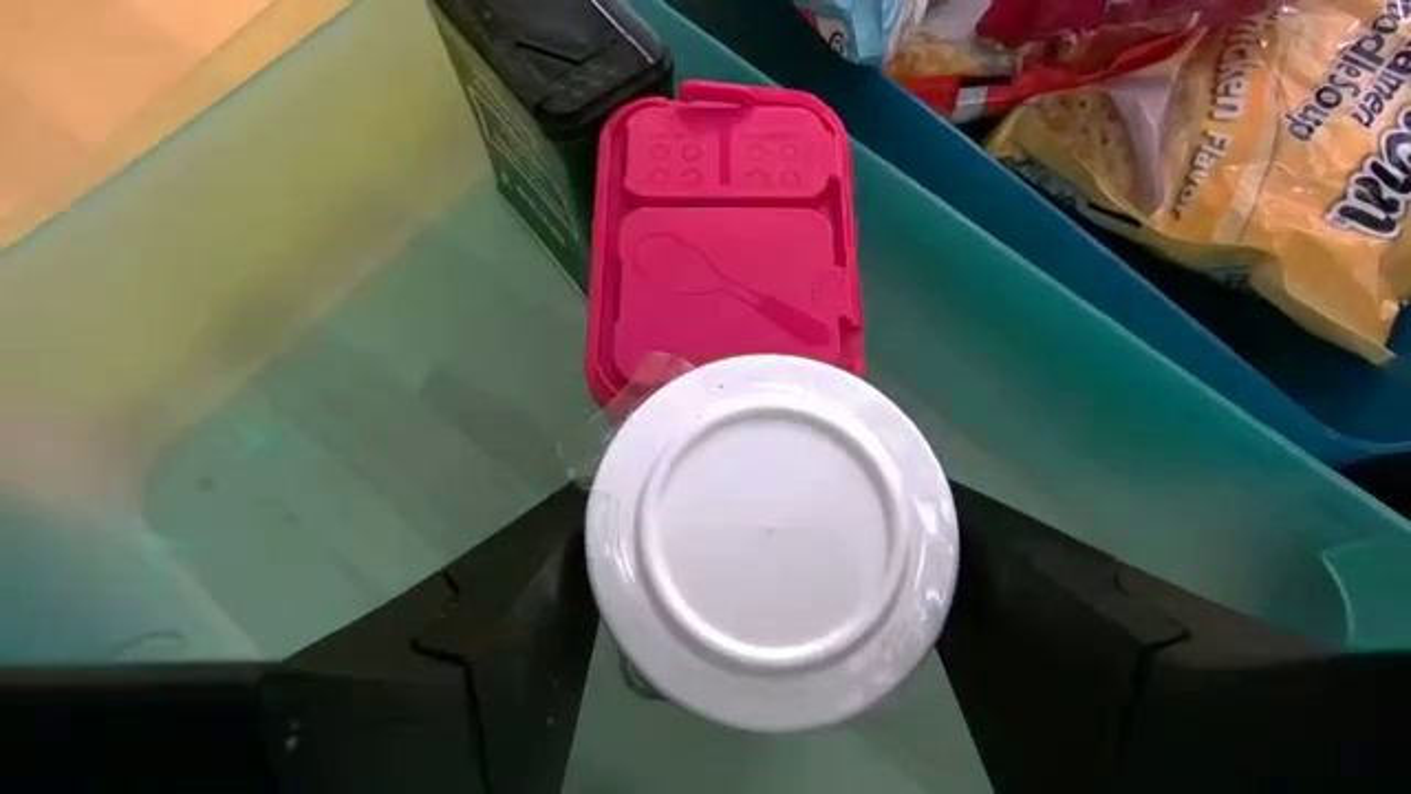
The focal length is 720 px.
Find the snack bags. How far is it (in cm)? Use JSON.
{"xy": [1235, 155], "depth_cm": 17.3}
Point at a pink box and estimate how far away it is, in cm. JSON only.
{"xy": [726, 230], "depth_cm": 13.1}
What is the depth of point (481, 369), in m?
0.210
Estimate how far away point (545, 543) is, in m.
0.083
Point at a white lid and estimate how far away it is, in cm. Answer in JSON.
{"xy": [772, 537], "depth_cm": 7.8}
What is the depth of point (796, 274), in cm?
12.9
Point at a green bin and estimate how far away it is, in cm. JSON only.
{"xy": [267, 420], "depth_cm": 20.4}
